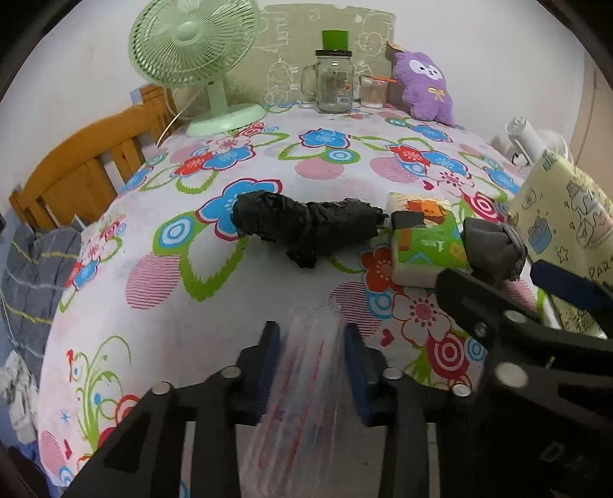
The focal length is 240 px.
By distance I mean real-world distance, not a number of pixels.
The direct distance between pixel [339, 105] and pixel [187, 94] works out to 0.38 meters.
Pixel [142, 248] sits 0.18 meters from the camera.
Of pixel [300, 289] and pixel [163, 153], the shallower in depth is pixel [300, 289].
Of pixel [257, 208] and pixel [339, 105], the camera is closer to pixel [257, 208].
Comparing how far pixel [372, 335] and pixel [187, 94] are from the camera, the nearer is pixel [372, 335].
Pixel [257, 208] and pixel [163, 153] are 0.35 meters apart.
